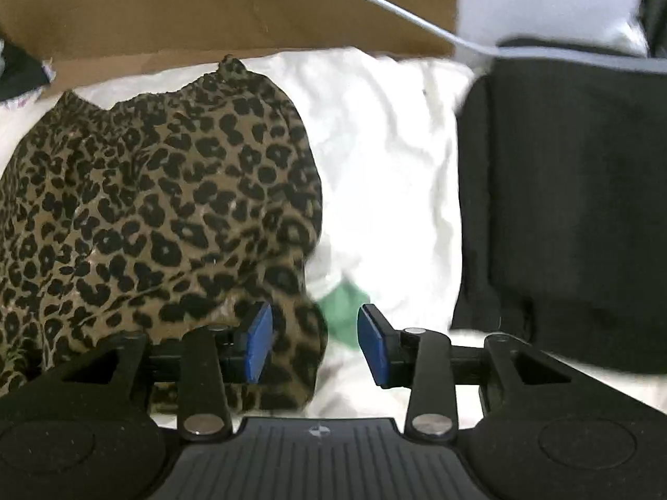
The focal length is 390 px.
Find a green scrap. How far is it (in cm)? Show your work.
Location: (344, 310)
Opposite edges: (334, 340), (348, 280)
Span in the image = √((348 - 334)² + (340 - 280)²) = 62 px
Physical span ≈ 3.9 cm
Distance from the camera = focal length · physical span / span in the image = 390 · 3.9 / 62 = 24.5 cm
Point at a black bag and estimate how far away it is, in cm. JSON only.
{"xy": [592, 205], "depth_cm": 19.8}
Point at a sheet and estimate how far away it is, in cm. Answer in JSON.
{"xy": [388, 158], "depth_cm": 28.7}
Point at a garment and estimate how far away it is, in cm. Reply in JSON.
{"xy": [142, 221], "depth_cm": 28.2}
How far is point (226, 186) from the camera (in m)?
0.30
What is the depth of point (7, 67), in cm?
55.4
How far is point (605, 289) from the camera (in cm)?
17.6
